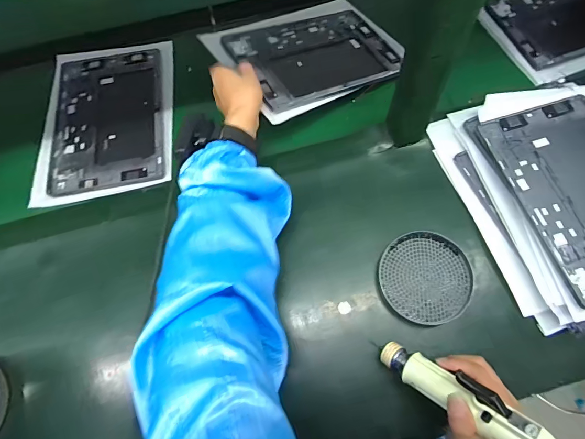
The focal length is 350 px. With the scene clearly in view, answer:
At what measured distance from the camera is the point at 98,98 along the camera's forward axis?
0.59 meters

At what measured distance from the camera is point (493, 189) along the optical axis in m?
0.45

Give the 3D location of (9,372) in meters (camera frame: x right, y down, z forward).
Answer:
(-0.340, 0.185, 0.444)

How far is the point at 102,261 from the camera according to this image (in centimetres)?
50.6

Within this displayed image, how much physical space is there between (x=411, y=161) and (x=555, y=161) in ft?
0.58

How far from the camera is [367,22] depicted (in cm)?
60.6

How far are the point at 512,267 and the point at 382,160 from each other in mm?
221

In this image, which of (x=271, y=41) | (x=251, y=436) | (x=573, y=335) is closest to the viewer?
(x=251, y=436)

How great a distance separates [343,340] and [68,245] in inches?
15.27

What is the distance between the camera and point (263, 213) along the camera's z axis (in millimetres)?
384

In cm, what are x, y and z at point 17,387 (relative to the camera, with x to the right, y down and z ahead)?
(-33.2, 20.4, 44.6)

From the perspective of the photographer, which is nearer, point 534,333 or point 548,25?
point 534,333

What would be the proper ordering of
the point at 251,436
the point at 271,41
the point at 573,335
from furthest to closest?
the point at 271,41 → the point at 573,335 → the point at 251,436

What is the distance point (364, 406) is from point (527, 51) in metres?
0.60

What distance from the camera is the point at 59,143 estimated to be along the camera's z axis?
564 millimetres

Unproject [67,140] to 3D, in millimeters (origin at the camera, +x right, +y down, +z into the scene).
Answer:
(-347, -122, 568)

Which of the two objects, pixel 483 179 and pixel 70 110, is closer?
pixel 483 179

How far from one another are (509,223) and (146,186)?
49.5cm

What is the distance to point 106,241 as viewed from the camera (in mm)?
503

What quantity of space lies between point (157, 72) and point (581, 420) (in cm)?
148.4

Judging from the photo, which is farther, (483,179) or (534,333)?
(483,179)

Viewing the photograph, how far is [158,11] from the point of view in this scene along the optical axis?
1.09m

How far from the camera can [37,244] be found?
0.49m
